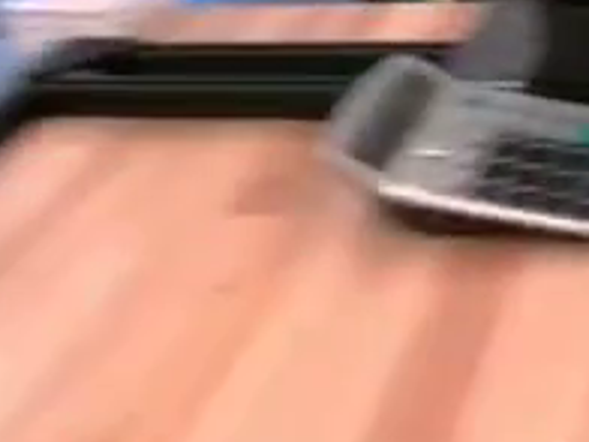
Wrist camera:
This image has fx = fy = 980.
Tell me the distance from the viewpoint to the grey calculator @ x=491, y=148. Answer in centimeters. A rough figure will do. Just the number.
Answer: 50
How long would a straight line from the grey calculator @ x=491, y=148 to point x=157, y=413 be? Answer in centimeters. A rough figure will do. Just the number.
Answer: 21
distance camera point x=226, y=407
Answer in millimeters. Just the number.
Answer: 404
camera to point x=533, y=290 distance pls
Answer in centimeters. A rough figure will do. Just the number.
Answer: 43
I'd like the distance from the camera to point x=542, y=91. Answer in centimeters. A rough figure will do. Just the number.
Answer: 55
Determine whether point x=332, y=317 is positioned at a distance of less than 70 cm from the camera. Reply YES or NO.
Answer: YES
